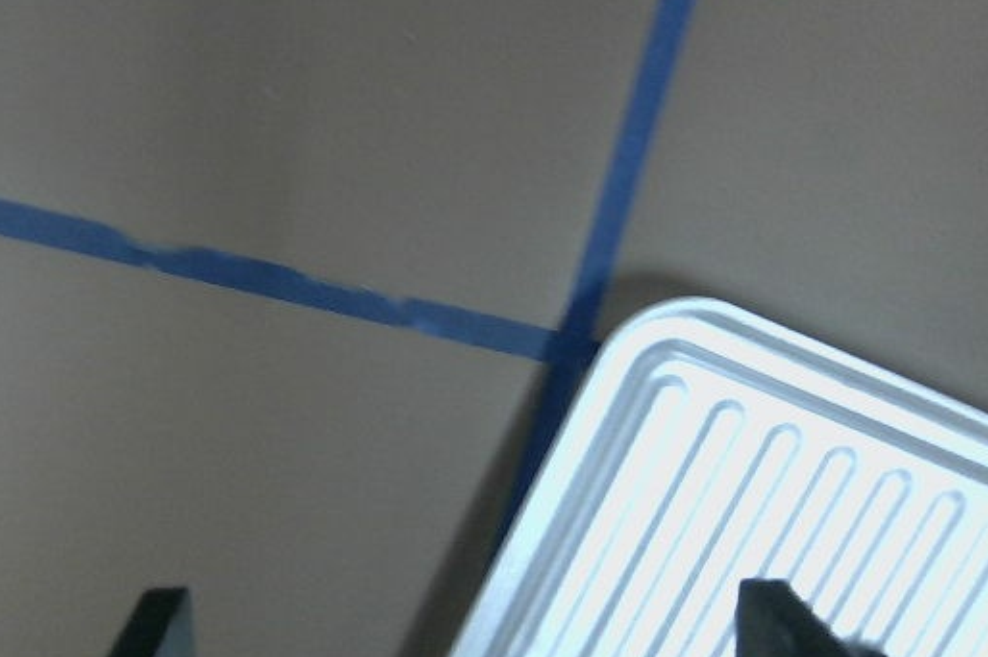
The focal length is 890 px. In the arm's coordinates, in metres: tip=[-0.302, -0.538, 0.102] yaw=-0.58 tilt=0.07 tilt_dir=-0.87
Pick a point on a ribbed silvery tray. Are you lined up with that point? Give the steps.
Ribbed silvery tray: pixel (727, 450)
Going straight down, the gripper lands at: (409, 431)
Error right in the picture ≈ 0.096 m
Error up in the picture ≈ -0.010 m
Picture right, in the arm's axes = (cos(yaw), sin(yaw)) = (cos(-0.58), sin(-0.58)) = (0.836, -0.548)
Picture up, in the arm's axes = (-sin(yaw), cos(yaw)) = (0.548, 0.836)
Move = error right × picture right + error up × picture up = 0.096 × (0.836, -0.548) + (-0.010) × (0.548, 0.836) = (0.075, -0.061) m
Target = tip + move = (-0.302, -0.538) + (0.075, -0.061) = (-0.227, -0.599) m
Length of the move = √(0.075² + (-0.061)²) = 0.097 m
Lined up (within 0.02 m)? 0.097 ≥ 0.02, so no
